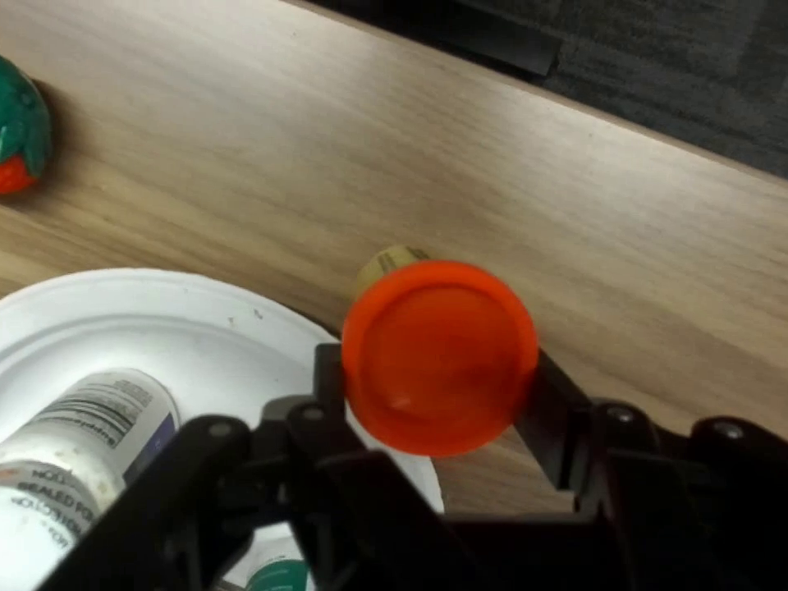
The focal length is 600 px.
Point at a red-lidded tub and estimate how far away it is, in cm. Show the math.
Pixel: (437, 349)
Edge pixels: (409, 452), (464, 263)
Span in pixels = sqrt((464 - 409)^2 + (452 - 263)^2) = 197 px
Actual span: about 5.0 cm
Depth = focal length * actual span / span in pixels = 600 * 5.0 / 197 = 15.2 cm
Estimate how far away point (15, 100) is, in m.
0.186
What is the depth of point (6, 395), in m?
0.230
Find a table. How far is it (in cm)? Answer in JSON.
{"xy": [654, 247], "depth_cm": 21.5}
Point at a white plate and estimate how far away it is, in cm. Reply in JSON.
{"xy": [235, 336], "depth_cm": 21.4}
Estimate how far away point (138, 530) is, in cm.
9.0
